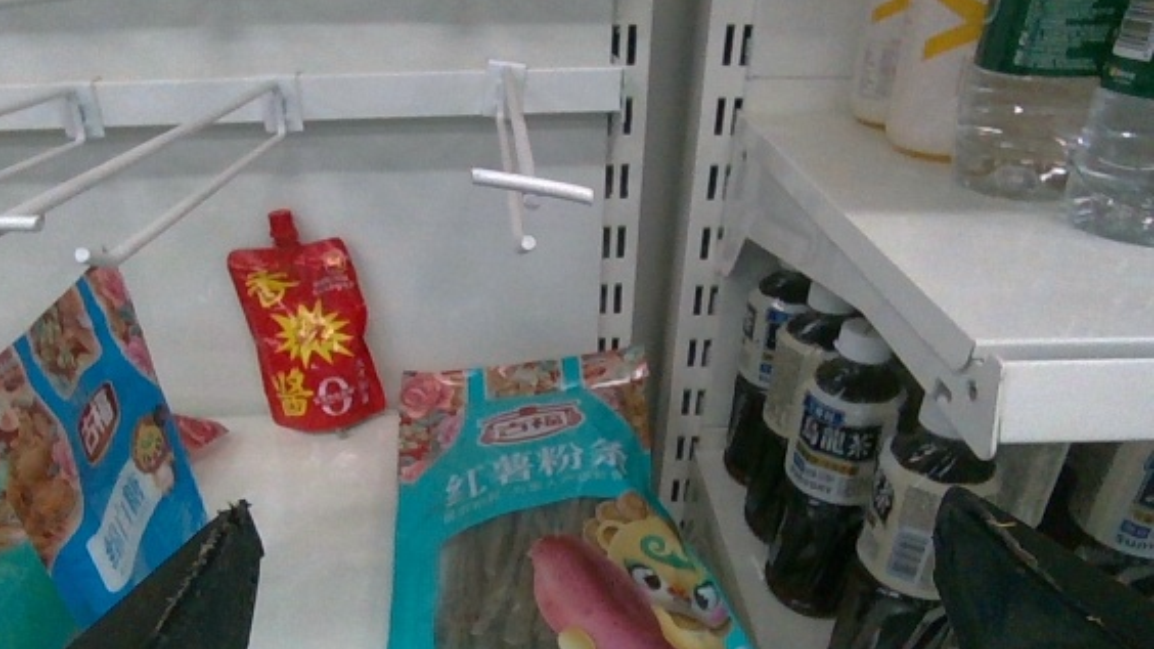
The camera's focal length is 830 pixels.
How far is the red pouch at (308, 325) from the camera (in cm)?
64.6
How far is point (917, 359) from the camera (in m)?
0.324
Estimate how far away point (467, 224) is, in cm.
62.4
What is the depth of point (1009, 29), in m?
0.384
